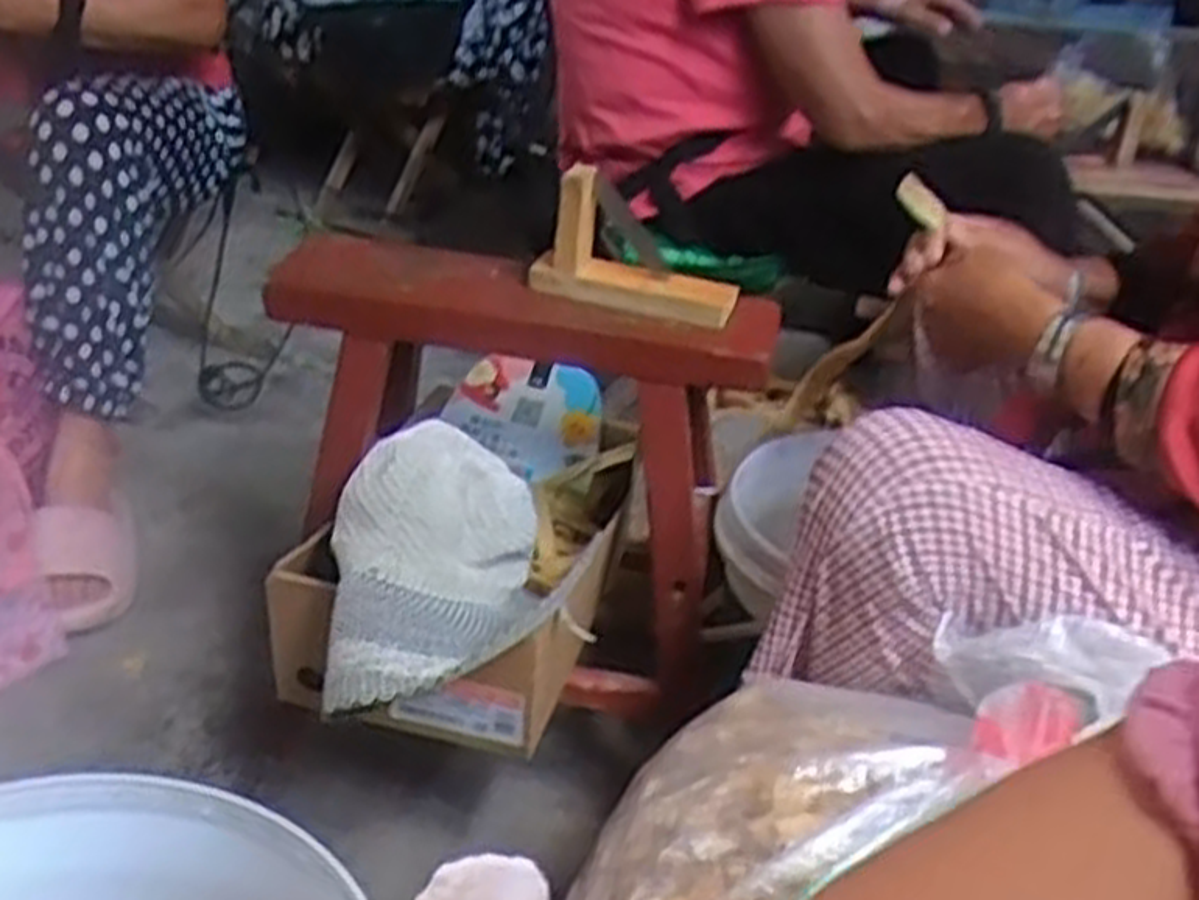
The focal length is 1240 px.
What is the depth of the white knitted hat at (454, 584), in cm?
85.9
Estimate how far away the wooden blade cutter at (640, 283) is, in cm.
94.2
